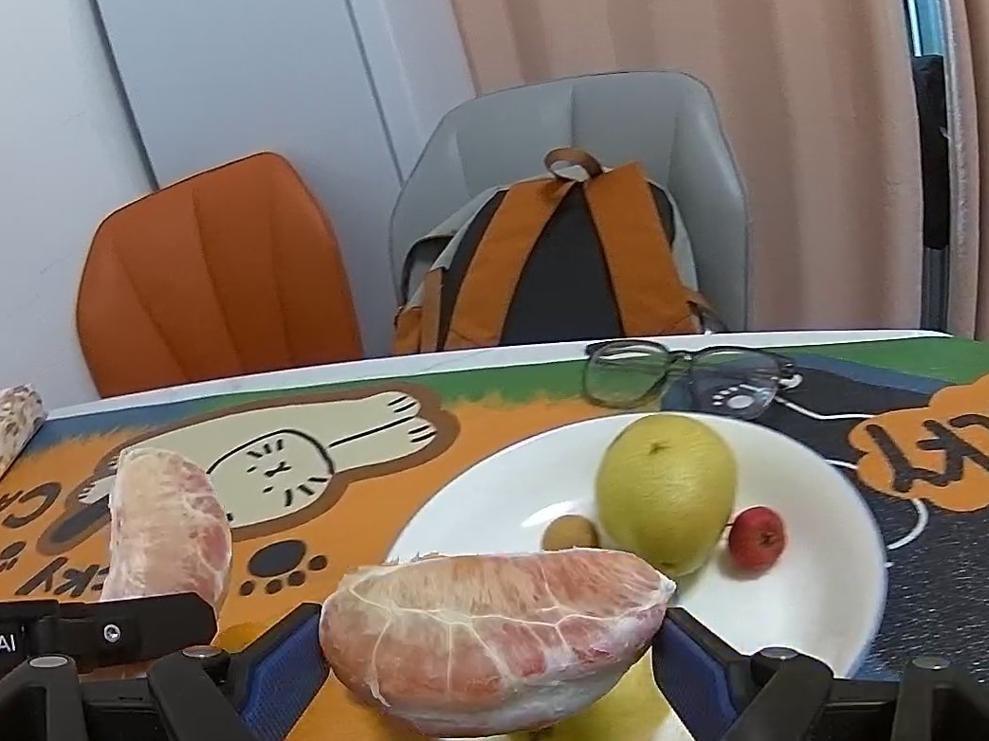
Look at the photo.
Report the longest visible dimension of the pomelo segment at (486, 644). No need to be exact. Approximately 59 mm
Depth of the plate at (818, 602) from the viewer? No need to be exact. Approximately 251 mm
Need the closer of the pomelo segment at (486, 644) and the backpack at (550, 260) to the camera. The pomelo segment
